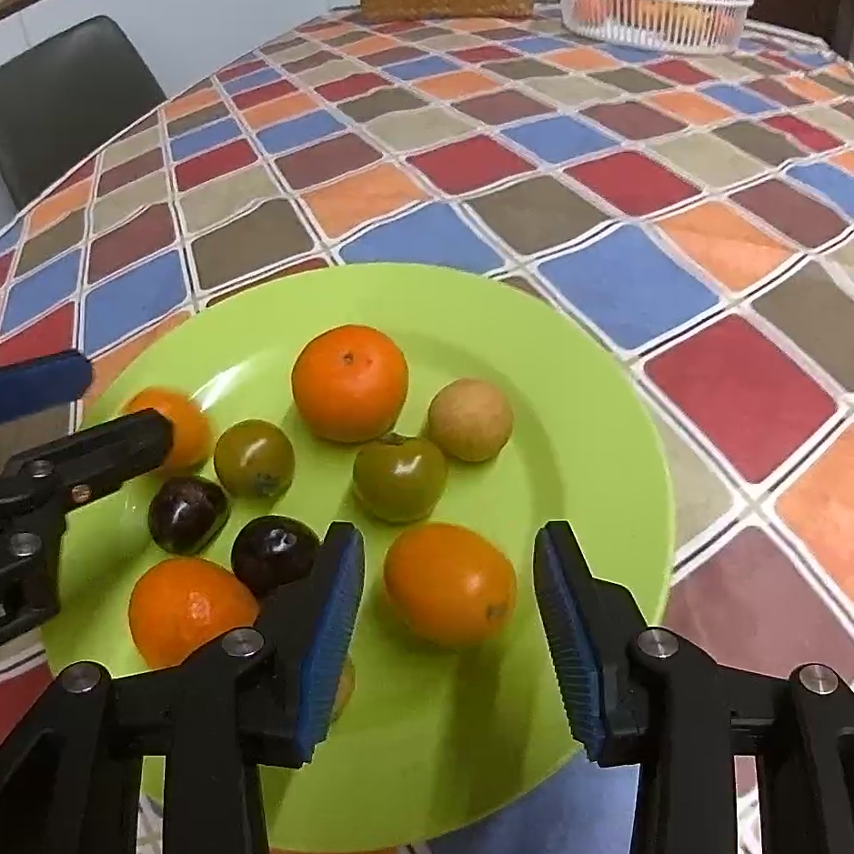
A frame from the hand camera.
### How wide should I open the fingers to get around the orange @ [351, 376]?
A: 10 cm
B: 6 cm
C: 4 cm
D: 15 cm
C: 4 cm

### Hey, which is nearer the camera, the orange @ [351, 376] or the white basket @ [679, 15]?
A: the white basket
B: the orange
B: the orange

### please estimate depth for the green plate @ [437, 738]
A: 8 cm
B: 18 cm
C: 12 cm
C: 12 cm

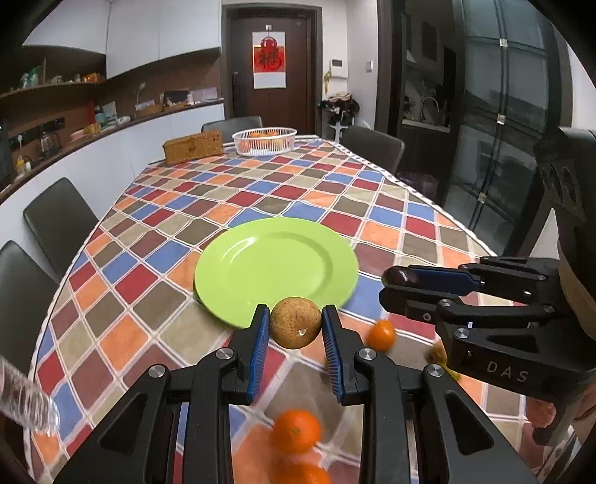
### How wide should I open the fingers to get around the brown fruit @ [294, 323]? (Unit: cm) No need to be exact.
3 cm

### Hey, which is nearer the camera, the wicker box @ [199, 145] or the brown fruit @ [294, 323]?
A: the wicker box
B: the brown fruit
B: the brown fruit

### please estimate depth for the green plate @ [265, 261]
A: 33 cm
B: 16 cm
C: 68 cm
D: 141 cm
A: 33 cm

